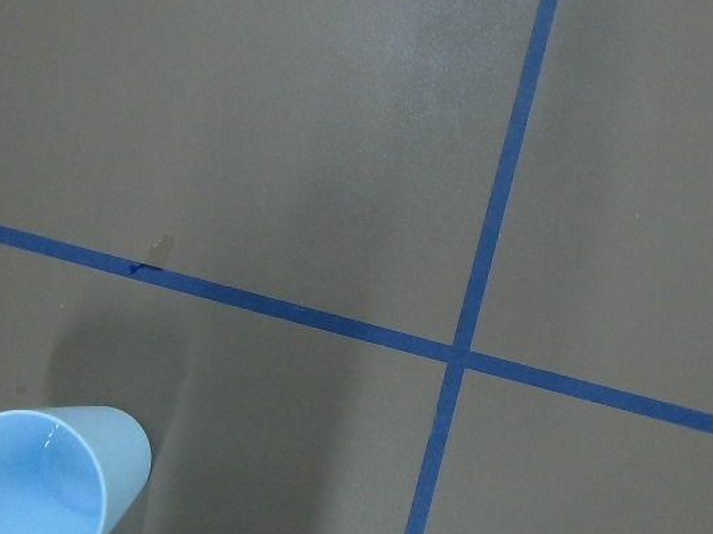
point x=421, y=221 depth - 349 millimetres
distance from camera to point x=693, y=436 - 337 millimetres
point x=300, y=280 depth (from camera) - 349 millimetres
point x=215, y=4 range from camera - 362 millimetres
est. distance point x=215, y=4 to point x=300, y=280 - 172 millimetres
